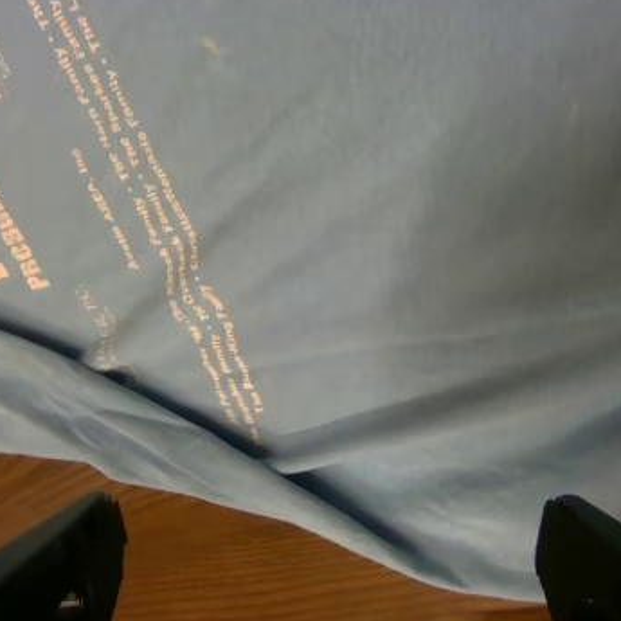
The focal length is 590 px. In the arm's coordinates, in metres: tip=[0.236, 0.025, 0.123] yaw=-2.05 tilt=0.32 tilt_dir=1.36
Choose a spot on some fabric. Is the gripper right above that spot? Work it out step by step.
Fabric: at (389, 261)
Going straight down, the gripper lands at: (448, 232)
Gap right in the picture ≈ -0.020 m
Gap up in the picture ≈ -0.015 m
Picture right, in the arm's axes = (cos(yaw), sin(yaw)) = (cos(-2.05), sin(-2.05)) = (-0.461, -0.887)
Picture up, in the arm's axes = (-sin(yaw), cos(yaw)) = (0.887, -0.461)
Move = gap right * picture right + gap up * picture up = -0.020 * (-0.461, -0.887) + (-0.015) * (0.887, -0.461) = (-0.004, 0.025) m
Target = tip + move = (0.236, 0.025) + (-0.004, 0.025) = (0.232, 0.050) m
Length of the move = sqrt((-0.004)^2 + 0.025^2) = 0.025 m
Lined up (within 0.02 m)? 0.025 >= 0.02, so no
